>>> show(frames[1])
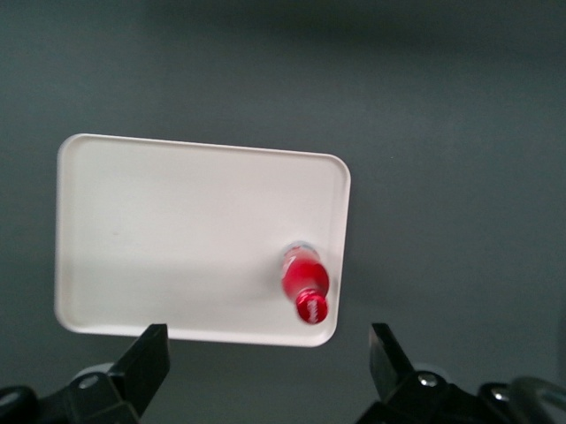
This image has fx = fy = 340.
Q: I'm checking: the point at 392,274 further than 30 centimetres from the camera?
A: Yes
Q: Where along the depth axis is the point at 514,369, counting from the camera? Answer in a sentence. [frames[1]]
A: The point at 514,369 has a depth from the camera of 50 centimetres.
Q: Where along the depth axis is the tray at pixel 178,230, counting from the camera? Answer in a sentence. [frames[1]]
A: The tray at pixel 178,230 appears at a camera distance of 45 centimetres.
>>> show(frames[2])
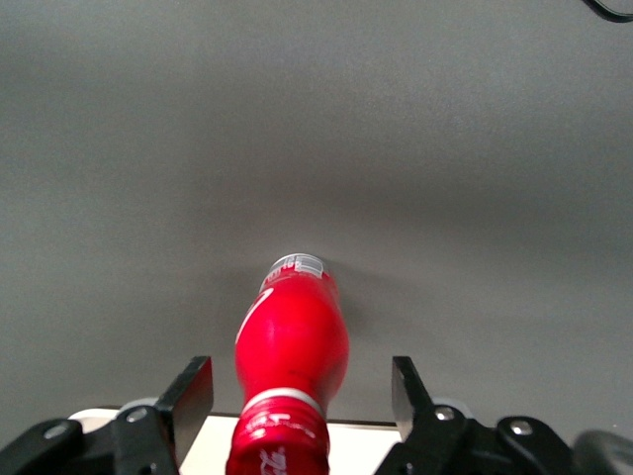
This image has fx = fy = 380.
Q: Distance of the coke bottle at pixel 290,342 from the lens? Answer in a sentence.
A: The estimated depth of the coke bottle at pixel 290,342 from the camera is 14 centimetres.
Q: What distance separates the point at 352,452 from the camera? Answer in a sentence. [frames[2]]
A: The distance from the camera to the point at 352,452 is 29 centimetres.
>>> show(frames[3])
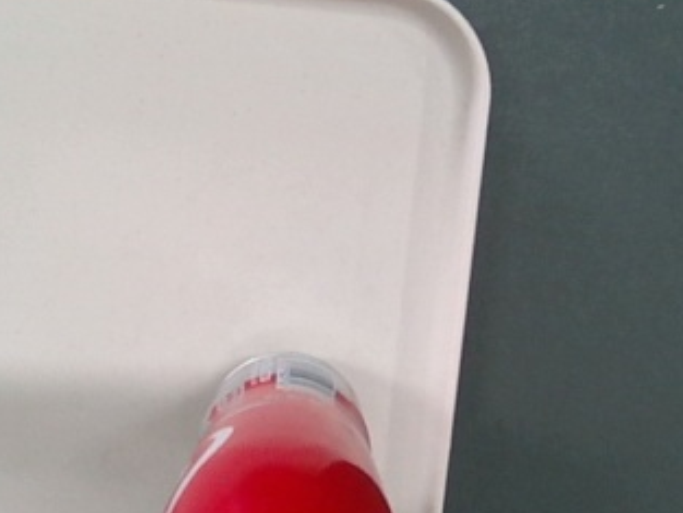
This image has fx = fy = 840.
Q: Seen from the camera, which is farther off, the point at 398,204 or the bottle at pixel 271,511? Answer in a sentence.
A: Between the bottle at pixel 271,511 and the point at 398,204, the one that lies farther from the camera is the point at 398,204.
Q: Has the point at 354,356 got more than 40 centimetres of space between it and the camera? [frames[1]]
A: Yes
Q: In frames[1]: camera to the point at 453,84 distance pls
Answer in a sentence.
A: From where the picture was taken, the point at 453,84 is about 46 centimetres away.
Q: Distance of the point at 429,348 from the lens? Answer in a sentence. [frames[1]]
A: The distance between the lens and the point at 429,348 is 49 centimetres.
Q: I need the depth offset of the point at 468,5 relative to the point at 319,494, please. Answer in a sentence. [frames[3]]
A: The range offset of the point at 468,5 beyond the point at 319,494 is 14 centimetres.
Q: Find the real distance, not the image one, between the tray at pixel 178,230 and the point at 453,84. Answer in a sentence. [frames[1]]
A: The tray at pixel 178,230 and the point at 453,84 sit about 42 centimetres from each other.
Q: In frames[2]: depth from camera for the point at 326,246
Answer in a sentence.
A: Measured from the camera, the point at 326,246 is 27 centimetres away.
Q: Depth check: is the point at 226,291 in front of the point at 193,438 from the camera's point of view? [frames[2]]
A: No
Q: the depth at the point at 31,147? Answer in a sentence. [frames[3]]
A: The scene depth at the point at 31,147 is 27 centimetres.
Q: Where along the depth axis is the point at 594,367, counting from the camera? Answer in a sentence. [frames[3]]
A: From where the picture was taken, the point at 594,367 is about 29 centimetres away.
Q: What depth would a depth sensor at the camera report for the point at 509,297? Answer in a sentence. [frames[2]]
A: The distance between the camera and the point at 509,297 comes out to 28 centimetres.
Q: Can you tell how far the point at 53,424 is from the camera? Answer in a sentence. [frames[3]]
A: The estimated depth of the point at 53,424 from the camera is 28 centimetres.
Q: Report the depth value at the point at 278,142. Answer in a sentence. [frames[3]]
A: The picture puts the point at 278,142 at a depth of 28 centimetres.
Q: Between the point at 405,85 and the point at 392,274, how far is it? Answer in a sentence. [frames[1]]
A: The estimated distance from the point at 405,85 to the point at 392,274 is 26 centimetres.
